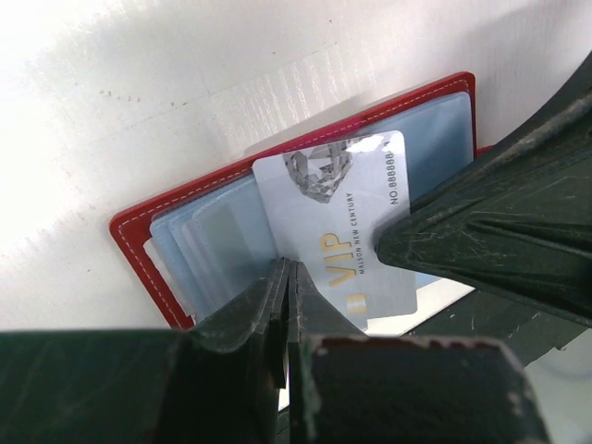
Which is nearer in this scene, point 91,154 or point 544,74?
point 91,154

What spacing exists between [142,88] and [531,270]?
5.62 inches

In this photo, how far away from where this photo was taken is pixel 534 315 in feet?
0.91

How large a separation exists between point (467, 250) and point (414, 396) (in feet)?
0.37

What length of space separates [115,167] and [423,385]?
0.383 feet

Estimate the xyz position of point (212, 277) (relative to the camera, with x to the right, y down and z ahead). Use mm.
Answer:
(-34, 20, 141)

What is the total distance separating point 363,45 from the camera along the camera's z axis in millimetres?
133

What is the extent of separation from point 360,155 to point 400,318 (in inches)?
4.72

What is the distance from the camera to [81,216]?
11.9 centimetres

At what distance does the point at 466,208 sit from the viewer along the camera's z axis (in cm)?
12.2

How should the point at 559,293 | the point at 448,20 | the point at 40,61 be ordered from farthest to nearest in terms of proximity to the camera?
the point at 448,20 → the point at 559,293 → the point at 40,61

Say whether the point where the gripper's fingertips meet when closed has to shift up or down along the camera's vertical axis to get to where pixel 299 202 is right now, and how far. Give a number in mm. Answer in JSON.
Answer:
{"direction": "up", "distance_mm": 25}

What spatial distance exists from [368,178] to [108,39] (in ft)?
0.31

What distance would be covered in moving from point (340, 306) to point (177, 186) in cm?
9.0

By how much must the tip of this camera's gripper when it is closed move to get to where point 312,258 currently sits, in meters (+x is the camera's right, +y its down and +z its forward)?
(0.010, -0.002, 0.002)

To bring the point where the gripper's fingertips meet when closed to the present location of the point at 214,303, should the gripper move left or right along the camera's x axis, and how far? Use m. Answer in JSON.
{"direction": "left", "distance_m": 0.030}

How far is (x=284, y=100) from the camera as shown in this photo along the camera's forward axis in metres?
0.13

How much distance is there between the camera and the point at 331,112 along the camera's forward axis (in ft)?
0.46

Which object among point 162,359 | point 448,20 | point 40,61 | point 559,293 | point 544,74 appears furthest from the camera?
point 544,74

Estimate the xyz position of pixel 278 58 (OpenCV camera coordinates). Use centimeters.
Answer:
(-0.7, -5.7, 12.4)

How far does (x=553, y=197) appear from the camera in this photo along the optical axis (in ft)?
0.37

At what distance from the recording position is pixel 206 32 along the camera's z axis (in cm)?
11.2

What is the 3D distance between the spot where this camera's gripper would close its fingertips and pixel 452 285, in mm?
124

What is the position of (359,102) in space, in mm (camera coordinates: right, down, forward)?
(23, -49, 142)

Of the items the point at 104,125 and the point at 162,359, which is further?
the point at 104,125

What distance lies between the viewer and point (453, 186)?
0.13 meters
